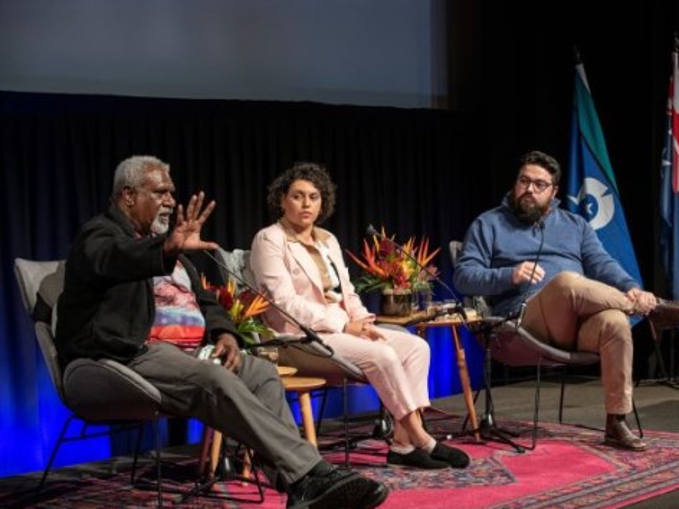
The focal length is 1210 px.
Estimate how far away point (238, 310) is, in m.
4.60
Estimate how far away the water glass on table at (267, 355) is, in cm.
462.9
